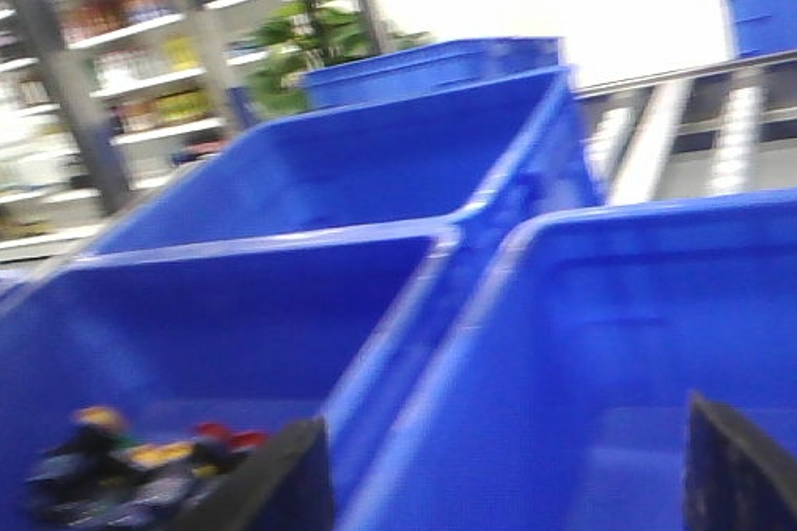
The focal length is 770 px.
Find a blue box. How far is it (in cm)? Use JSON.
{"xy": [480, 159], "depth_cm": 86.5}
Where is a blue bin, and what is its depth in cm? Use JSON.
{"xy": [514, 516], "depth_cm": 42.5}
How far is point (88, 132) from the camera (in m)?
1.297
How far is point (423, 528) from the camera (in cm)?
34.6
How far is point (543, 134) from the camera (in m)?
0.664
